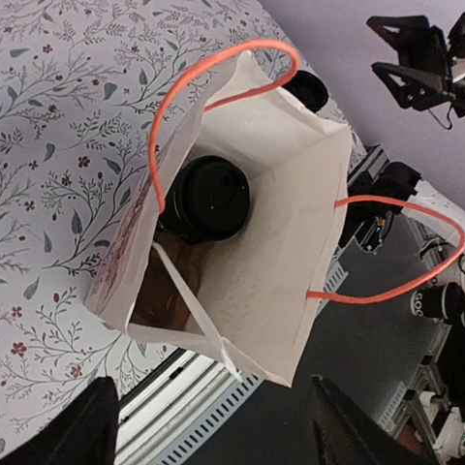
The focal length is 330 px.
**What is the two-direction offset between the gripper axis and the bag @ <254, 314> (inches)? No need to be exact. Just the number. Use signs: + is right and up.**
(1, -4)

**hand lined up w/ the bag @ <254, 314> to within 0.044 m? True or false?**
False

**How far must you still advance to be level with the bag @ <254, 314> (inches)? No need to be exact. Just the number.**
6

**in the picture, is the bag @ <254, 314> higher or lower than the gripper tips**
Higher

